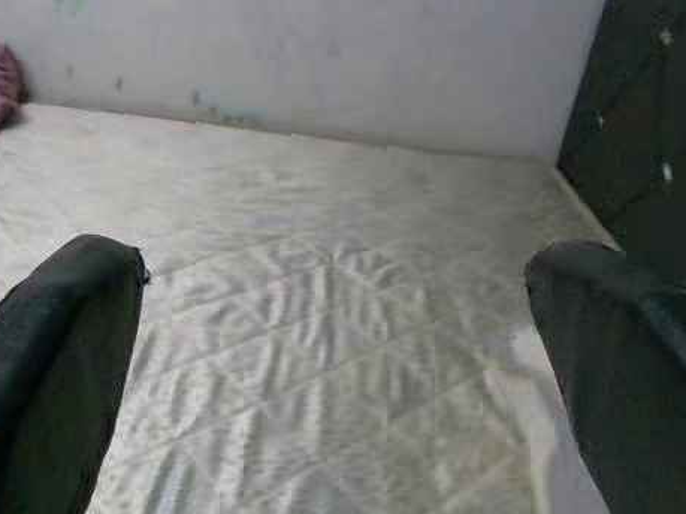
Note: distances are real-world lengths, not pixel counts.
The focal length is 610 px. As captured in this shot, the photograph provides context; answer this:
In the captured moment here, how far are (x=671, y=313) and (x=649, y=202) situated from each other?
3.421 feet

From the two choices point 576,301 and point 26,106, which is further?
point 26,106

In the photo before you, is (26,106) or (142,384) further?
(26,106)

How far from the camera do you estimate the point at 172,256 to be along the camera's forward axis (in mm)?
894

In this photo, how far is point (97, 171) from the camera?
1.105 m

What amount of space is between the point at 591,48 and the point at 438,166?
0.389 meters

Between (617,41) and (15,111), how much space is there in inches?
49.52

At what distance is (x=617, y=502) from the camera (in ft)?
0.279

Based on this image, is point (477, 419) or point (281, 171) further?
point (281, 171)

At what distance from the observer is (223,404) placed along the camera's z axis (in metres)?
0.662

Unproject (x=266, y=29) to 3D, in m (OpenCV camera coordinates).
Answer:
(-0.167, -0.497, 1.300)

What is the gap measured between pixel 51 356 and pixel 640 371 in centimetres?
6.8

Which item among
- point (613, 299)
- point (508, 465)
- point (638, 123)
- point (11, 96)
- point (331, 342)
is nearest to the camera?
point (613, 299)

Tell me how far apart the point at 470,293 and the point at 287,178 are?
1.453 feet

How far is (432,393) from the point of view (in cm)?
72.8

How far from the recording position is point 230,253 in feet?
3.029

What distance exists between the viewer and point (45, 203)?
0.976 m

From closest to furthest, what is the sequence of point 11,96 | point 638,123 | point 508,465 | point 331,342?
point 508,465, point 331,342, point 638,123, point 11,96

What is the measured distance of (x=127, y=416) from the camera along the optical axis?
62.6cm

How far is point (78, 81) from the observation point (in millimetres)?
1372

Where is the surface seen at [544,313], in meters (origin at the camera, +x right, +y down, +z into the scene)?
(0.033, 0.009, 0.104)

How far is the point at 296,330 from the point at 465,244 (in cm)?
38.2

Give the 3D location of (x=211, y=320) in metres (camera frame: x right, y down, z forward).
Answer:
(-0.170, 0.081, 0.779)
